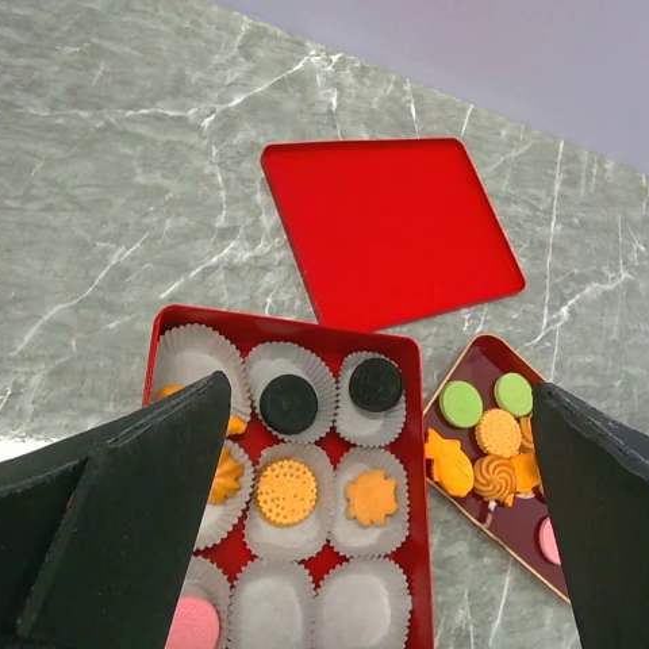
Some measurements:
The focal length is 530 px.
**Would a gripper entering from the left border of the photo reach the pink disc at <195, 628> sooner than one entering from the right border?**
yes

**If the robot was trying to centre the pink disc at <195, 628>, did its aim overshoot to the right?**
yes

